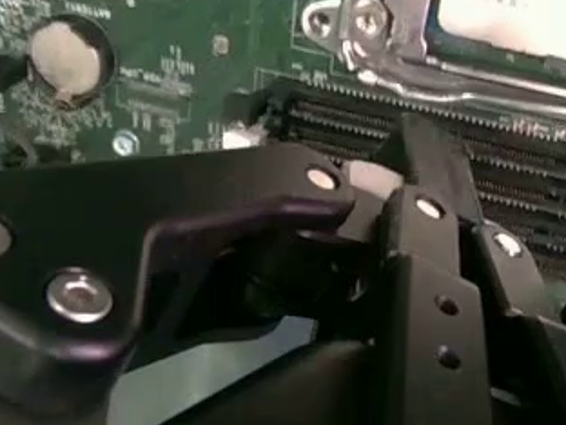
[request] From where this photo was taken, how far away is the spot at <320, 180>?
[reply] about 11.1 centimetres
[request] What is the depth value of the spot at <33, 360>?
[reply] about 6.8 centimetres
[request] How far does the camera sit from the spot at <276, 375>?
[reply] about 8.0 centimetres
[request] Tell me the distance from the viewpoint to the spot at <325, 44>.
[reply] about 17.7 centimetres
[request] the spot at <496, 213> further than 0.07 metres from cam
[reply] yep
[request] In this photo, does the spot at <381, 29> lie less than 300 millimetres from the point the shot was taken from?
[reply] yep
